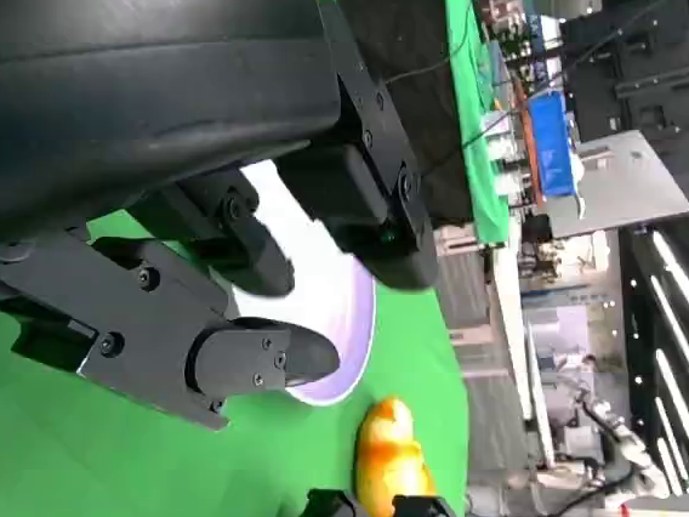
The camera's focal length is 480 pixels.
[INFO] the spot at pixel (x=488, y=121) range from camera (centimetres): 104.9
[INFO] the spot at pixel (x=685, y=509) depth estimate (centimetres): 224.2
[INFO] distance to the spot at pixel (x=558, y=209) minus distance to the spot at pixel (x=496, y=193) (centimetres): 29.3
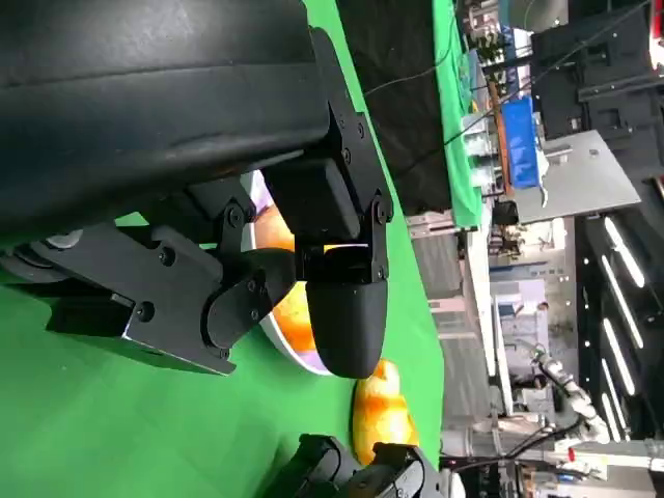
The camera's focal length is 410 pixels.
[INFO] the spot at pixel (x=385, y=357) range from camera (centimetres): 49.3
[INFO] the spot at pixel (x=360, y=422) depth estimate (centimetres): 36.4
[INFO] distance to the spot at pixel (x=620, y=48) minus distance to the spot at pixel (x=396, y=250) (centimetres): 155.4
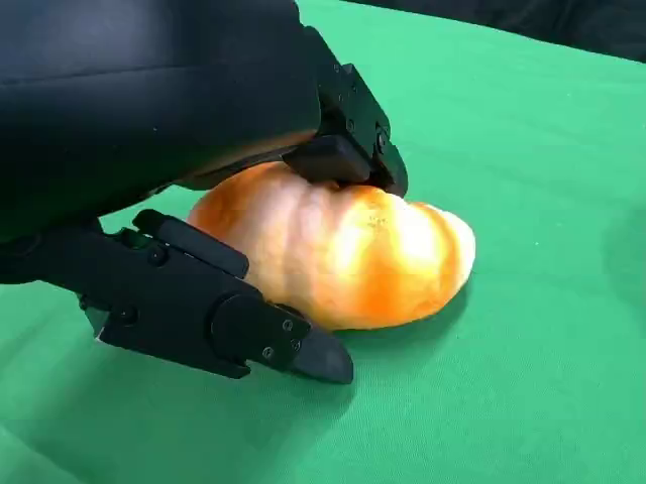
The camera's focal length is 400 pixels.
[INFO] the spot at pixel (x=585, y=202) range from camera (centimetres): 20.7
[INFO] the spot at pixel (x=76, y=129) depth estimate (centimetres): 5.4
